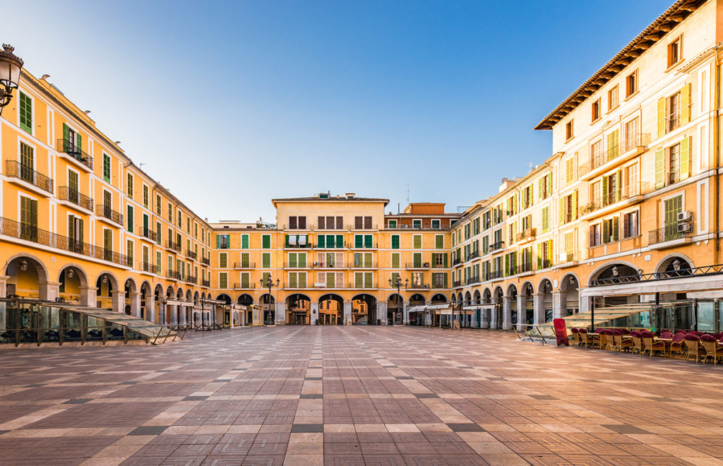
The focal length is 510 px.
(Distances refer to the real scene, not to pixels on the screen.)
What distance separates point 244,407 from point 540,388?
578cm

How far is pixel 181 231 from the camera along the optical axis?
173ft

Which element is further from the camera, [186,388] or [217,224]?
[217,224]

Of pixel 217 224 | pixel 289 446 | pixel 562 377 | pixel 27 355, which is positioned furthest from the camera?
pixel 217 224

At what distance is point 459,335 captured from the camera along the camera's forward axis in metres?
34.9

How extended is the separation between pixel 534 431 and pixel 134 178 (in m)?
39.9

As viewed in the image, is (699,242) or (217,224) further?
(217,224)

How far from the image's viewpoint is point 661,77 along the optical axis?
26141 millimetres

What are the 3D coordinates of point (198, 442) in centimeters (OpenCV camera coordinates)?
(-193, 248, 602)

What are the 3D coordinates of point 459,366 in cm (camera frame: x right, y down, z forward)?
(272, 370, 1413)

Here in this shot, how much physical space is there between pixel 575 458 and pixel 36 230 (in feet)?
92.4

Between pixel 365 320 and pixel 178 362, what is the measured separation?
6258 cm

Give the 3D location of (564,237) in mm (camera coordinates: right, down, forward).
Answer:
(14569, 329, 36500)

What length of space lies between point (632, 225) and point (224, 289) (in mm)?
50309

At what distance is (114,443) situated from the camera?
5.99 metres

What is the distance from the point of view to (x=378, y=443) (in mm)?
5984

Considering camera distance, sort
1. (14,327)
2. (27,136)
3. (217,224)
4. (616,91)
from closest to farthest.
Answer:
1. (14,327)
2. (27,136)
3. (616,91)
4. (217,224)

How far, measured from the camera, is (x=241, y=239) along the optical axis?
66.4 metres

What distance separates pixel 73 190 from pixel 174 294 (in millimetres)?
20599

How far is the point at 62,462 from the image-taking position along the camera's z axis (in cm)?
529

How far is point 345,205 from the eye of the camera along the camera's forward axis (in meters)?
68.4

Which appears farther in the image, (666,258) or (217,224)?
(217,224)

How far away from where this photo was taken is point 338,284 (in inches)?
2628
